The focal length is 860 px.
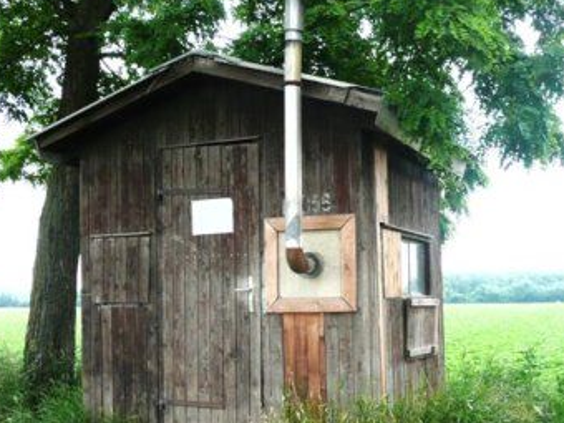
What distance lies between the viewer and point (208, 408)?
8.26 m

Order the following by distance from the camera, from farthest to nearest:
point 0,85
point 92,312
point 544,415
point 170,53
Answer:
point 0,85 → point 170,53 → point 92,312 → point 544,415

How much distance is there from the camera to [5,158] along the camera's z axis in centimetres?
1449

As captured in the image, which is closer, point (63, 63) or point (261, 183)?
point (261, 183)

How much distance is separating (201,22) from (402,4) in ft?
10.8

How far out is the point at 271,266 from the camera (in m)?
8.09

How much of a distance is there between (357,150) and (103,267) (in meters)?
3.01

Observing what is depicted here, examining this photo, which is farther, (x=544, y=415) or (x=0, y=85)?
(x=0, y=85)

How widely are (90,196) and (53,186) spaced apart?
3.42 meters

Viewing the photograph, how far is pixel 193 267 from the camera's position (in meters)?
8.48

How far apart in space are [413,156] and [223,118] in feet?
7.42

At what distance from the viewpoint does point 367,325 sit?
303 inches

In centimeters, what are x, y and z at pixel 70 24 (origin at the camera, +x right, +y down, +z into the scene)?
(-310, -274, 1274)

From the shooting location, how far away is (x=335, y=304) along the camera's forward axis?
7816mm

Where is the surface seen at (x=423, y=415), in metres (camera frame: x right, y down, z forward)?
(1.16, 1.66, 6.92)

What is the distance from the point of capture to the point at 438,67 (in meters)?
9.01

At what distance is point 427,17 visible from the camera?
8.30 metres

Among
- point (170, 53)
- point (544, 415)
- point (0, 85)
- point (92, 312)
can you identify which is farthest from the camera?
point (0, 85)

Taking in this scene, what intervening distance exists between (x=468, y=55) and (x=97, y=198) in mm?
4095

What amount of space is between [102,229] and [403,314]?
3262 mm

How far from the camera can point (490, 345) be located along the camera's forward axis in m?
23.1

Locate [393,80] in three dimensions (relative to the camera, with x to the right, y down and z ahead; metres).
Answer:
(1.18, -1.38, 9.11)
